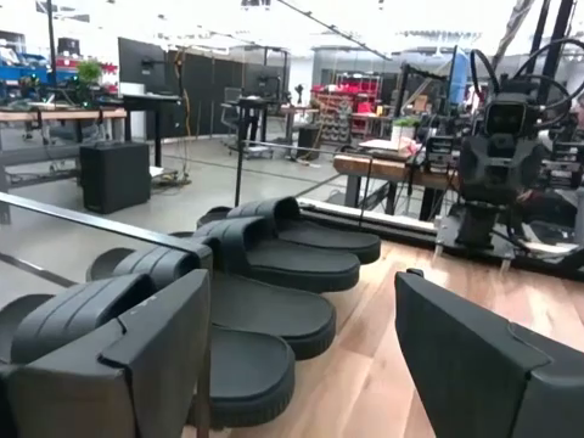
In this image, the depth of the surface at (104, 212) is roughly 3.42 metres.
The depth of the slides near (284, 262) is 0.45 metres.
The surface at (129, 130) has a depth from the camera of 4.04 metres.
